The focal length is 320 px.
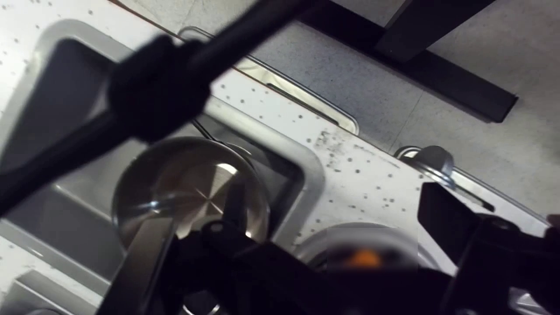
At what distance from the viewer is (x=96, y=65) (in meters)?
0.305

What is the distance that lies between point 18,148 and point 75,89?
0.229 ft

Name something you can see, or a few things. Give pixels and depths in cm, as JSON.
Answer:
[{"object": "toy", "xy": [366, 259], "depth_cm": 24.5}]

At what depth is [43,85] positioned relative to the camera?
26.9 cm

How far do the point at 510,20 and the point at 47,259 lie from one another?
0.994 meters

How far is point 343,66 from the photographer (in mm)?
817

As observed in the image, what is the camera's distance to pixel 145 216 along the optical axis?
28.2cm

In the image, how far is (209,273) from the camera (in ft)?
0.377

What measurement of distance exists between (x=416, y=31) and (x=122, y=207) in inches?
21.52

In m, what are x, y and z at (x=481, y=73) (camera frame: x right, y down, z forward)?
(0.497, -0.207, 0.788)

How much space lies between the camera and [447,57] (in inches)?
31.13

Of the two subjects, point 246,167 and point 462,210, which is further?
point 246,167

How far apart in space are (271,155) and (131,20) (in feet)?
0.515

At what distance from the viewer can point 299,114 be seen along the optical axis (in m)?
0.246

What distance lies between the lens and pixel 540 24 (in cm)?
76.9

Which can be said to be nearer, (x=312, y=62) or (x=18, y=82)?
(x=18, y=82)

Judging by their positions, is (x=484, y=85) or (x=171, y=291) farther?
(x=484, y=85)

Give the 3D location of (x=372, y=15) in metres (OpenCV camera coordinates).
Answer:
(0.225, -0.344, 0.779)
